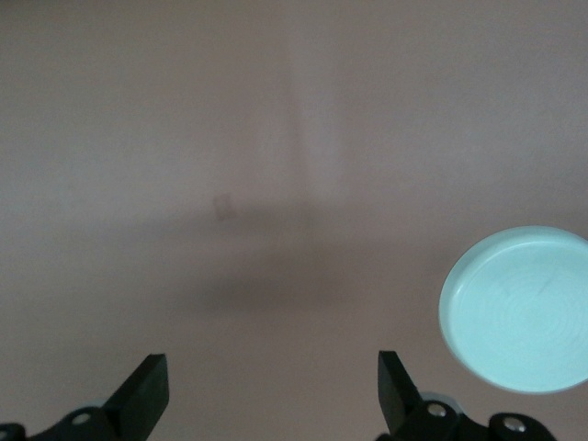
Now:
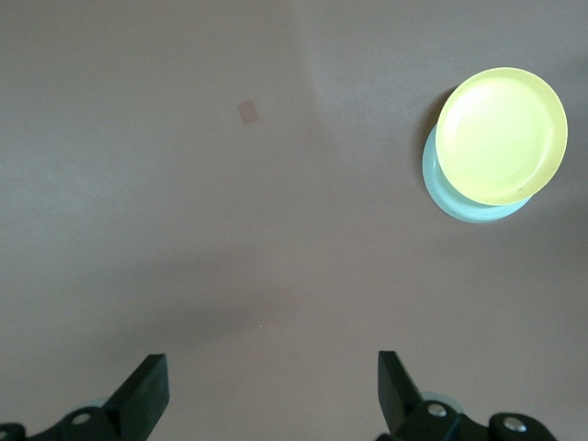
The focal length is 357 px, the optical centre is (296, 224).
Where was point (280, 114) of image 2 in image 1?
[262, 216]
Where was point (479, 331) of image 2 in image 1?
out of view
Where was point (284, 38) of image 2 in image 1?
[276, 124]
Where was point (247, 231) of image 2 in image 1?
[211, 344]
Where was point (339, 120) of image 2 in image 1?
[335, 233]
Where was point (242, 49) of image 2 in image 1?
[224, 133]
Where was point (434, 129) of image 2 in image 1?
[461, 260]
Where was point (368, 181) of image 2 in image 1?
[364, 312]
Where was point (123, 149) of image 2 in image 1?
[86, 232]
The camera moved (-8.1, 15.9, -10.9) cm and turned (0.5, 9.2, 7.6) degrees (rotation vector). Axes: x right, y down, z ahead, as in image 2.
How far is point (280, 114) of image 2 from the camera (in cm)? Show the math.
Same point in image 1: (262, 216)
Lens distortion: small
Without the rotation = (262, 216) rotated by (-0.5, -9.2, -7.6) degrees = (202, 228)
Disparity in y = 228 − 114 = 114 px
Pixels from centre = 228 − 224 = 4 px
Depth = (focal length × move down − pixels from centre × move ahead) / disparity = (357 × 15.9 − 4 × (-10.9)) / 114 = (5676.3 − (-43.6)) / 114 = 5719.9 / 114 = 50.2 cm
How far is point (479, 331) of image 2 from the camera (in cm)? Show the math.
Same point in image 1: out of view, so can't triangulate
Depth by eye ≈ 55.5 cm
